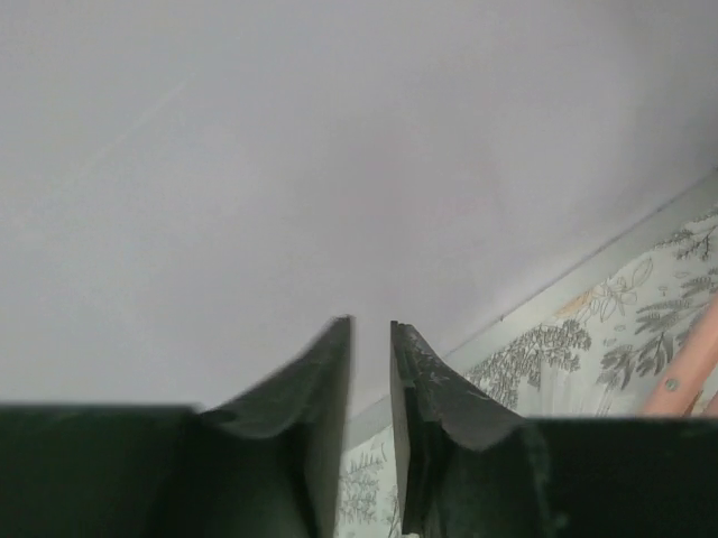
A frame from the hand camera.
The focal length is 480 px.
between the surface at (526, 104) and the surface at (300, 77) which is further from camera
The surface at (526, 104)

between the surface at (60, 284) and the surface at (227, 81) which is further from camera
The surface at (60, 284)

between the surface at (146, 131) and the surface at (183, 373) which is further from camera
The surface at (183, 373)

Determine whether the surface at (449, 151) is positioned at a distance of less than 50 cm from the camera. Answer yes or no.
Yes

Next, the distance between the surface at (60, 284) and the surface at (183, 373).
8.4 cm

